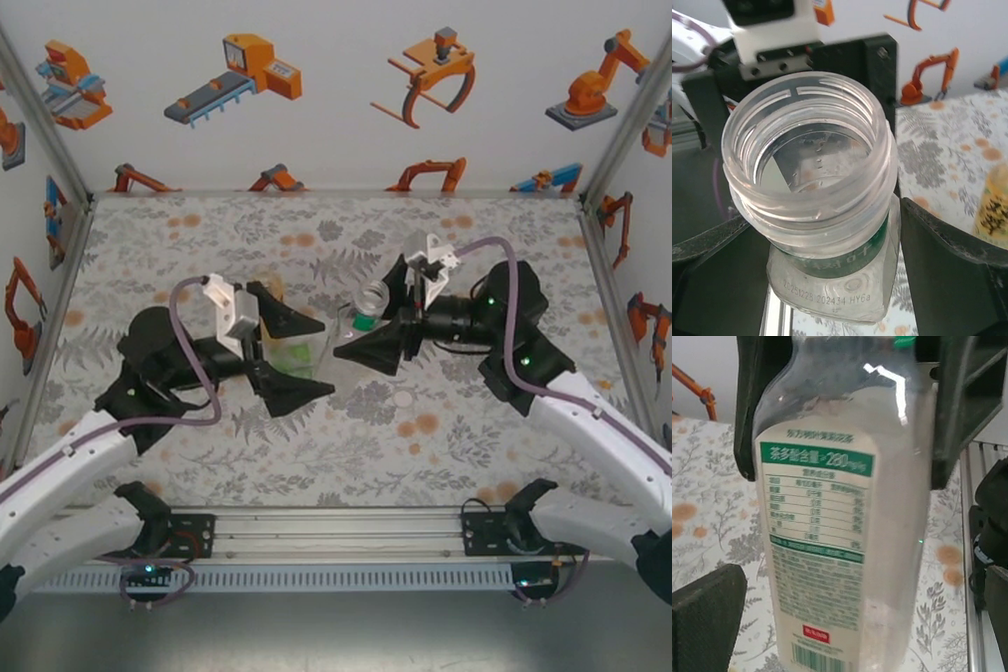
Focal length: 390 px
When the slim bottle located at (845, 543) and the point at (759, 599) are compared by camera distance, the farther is the point at (759, 599).
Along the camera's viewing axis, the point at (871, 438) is 12.1 cm out.
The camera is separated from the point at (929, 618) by 47.7 cm.
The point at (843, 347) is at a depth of 12.7 cm.
